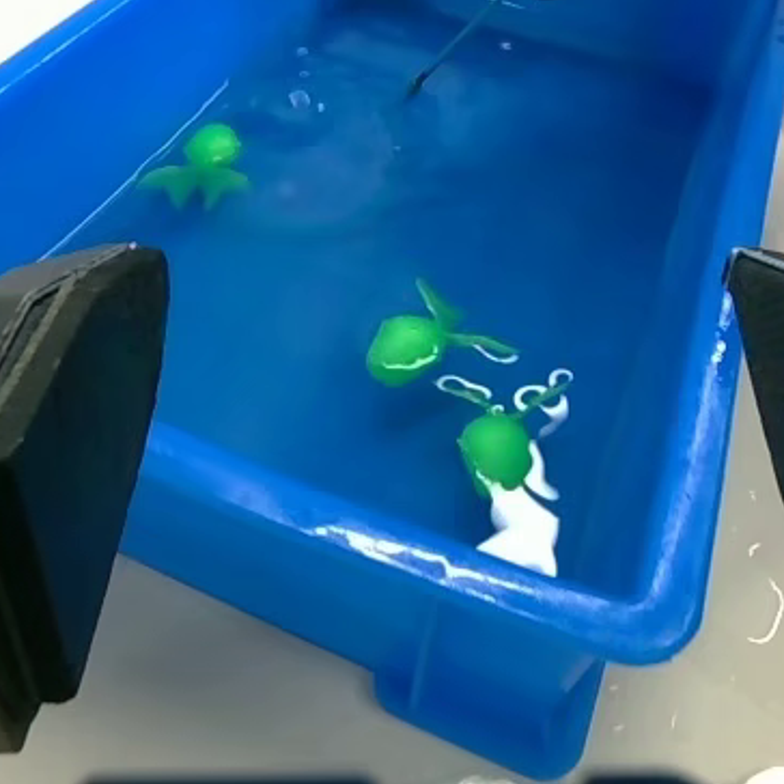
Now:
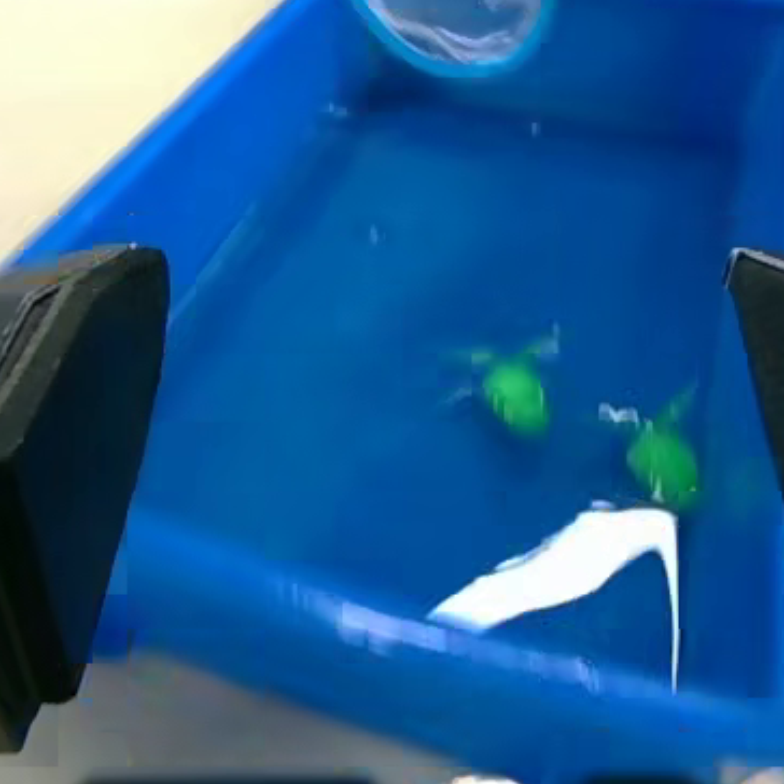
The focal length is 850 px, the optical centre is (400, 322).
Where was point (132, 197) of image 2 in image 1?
[81, 67]
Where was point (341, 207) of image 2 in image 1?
[306, 110]
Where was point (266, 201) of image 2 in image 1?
[229, 96]
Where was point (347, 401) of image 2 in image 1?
[286, 300]
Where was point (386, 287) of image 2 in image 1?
[341, 193]
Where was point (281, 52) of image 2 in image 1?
out of view
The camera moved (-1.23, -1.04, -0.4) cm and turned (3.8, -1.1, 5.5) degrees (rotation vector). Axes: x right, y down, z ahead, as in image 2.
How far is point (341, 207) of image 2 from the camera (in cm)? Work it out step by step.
Same point in image 1: (306, 110)
Lens distortion: small
With the camera's turn undone = (306, 110) rotated by (-3.8, 1.1, -5.5) degrees = (307, 178)
Parallax in x = 307 - 341 = -34 px
Pixels from centre = 307 - 400 = -93 px
Depth = (focal length * move right - pixels from centre * move ahead) / parallax = (850 * (-1.23) - (-93) * (-0.4)) / (-34) = (-1045.5 - 37.2) / (-34) = -1082.7 / (-34) = 31.8 cm
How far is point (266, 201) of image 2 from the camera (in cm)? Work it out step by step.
Same point in image 1: (229, 96)
Lens distortion: small
With the camera's turn undone = (229, 96) rotated by (-3.8, 1.1, -5.5) degrees = (230, 172)
Parallax in x = 230 - 266 = -36 px
Pixels from centre = 230 - 400 = -170 px
Depth = (focal length * move right - pixels from centre * move ahead) / parallax = (850 * (-1.23) - (-170) * (-0.4)) / (-36) = (-1045.5 - 68) / (-36) = -1113.5 / (-36) = 30.9 cm
